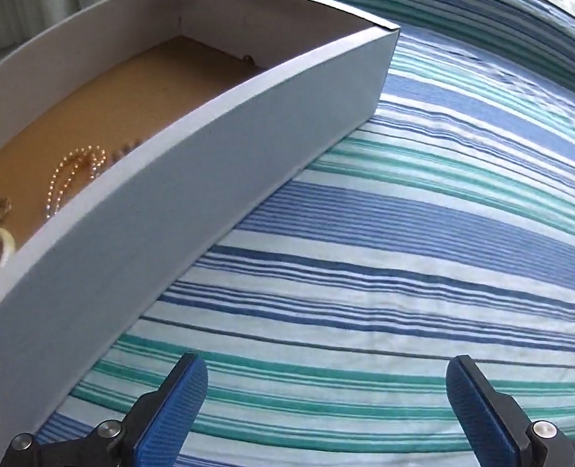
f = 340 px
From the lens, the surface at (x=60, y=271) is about 12.5cm away.
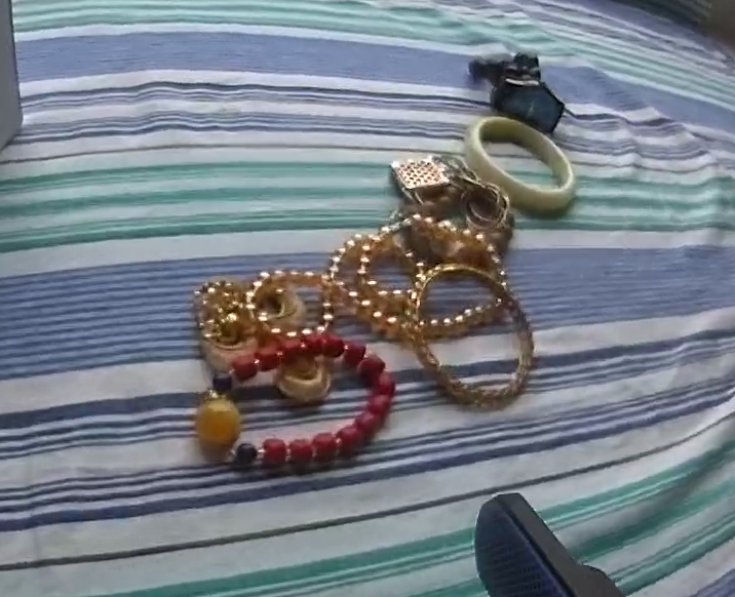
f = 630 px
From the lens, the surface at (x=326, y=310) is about 27.4cm away.
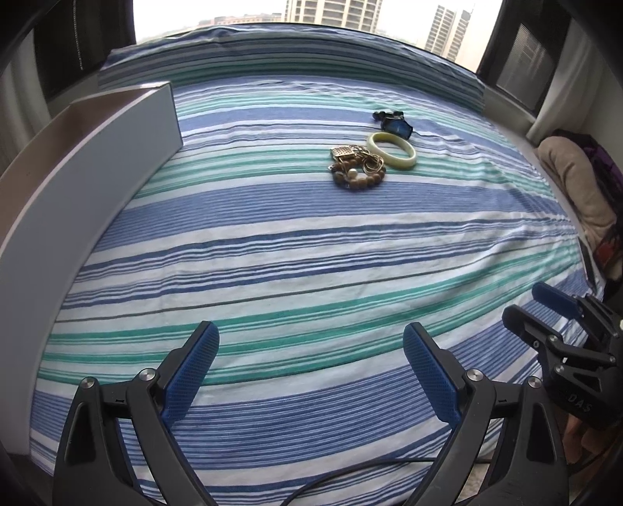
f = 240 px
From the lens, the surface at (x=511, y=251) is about 24.8cm away.
